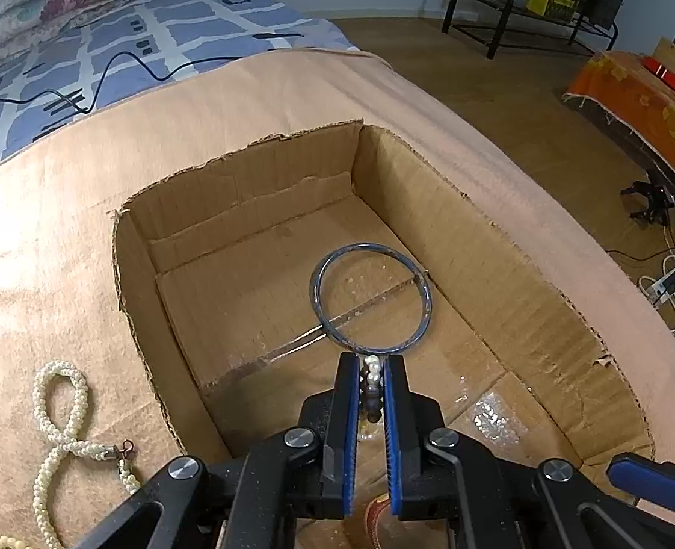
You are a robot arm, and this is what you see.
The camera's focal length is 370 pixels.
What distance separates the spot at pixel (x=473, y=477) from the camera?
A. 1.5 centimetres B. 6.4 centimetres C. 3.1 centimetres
B.
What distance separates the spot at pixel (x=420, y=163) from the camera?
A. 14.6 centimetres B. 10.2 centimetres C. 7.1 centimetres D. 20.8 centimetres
D.
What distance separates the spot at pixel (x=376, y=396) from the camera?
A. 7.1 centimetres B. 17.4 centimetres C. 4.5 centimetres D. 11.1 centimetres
D.
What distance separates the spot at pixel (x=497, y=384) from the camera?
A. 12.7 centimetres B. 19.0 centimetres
B.
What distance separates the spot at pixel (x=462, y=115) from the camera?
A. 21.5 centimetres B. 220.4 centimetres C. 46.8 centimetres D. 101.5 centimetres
D.
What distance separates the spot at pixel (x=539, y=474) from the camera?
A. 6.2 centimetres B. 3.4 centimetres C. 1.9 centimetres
A.
